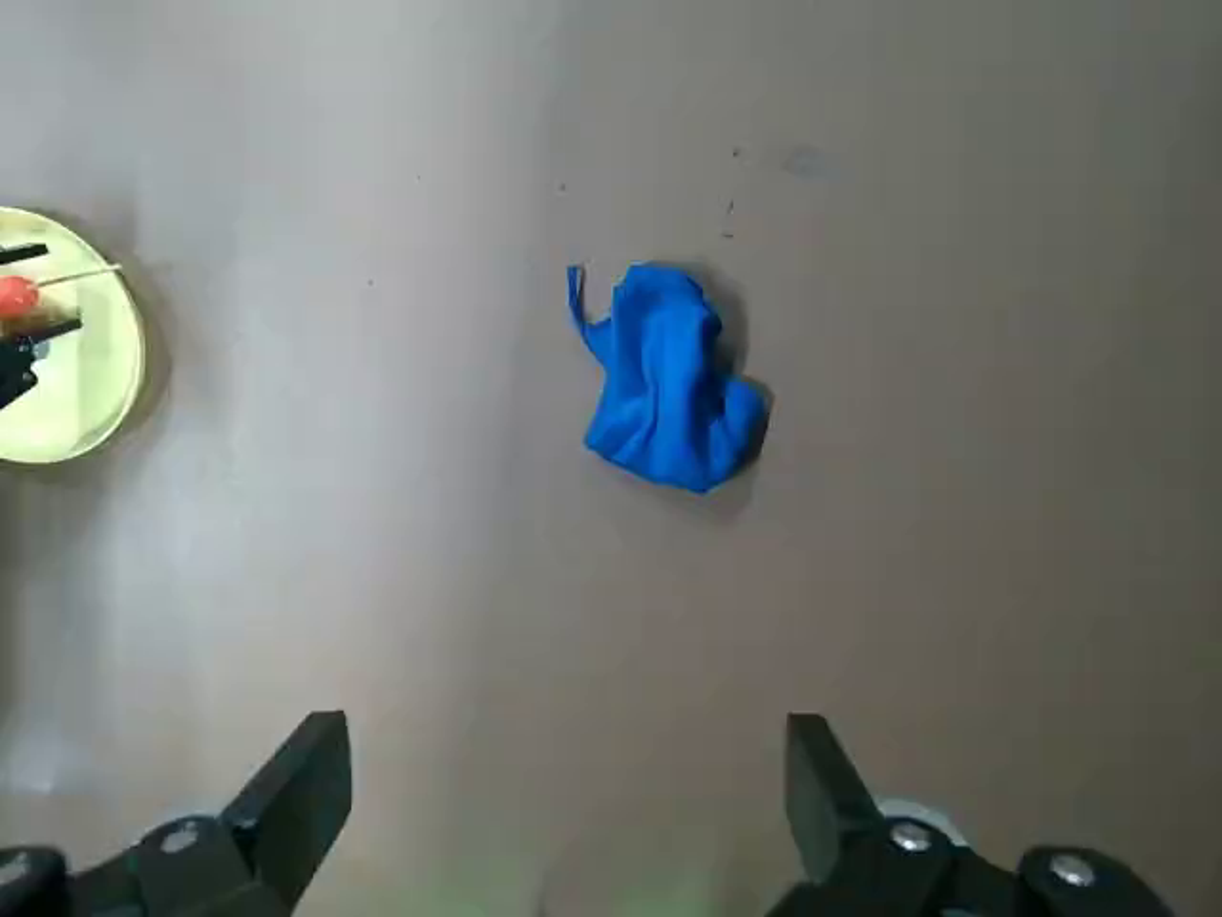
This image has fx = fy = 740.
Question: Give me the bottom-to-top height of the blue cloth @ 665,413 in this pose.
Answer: About 4.6 cm

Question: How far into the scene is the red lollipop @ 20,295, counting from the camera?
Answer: About 51.4 cm

